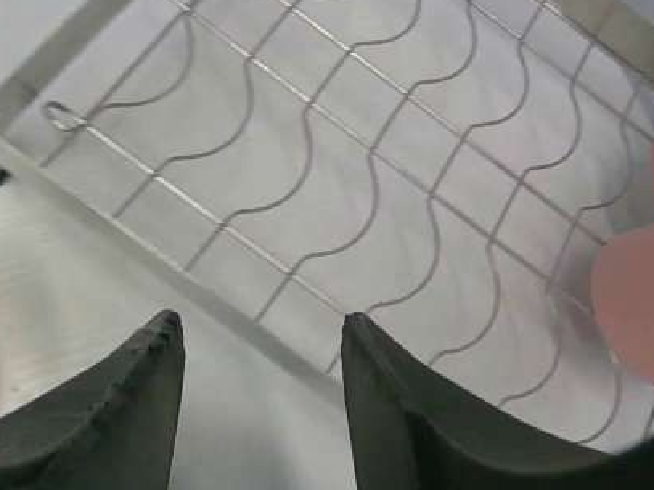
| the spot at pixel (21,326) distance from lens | 28cm. |
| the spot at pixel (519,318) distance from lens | 37cm. |
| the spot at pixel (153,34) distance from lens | 35cm. |
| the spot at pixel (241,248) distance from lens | 33cm. |
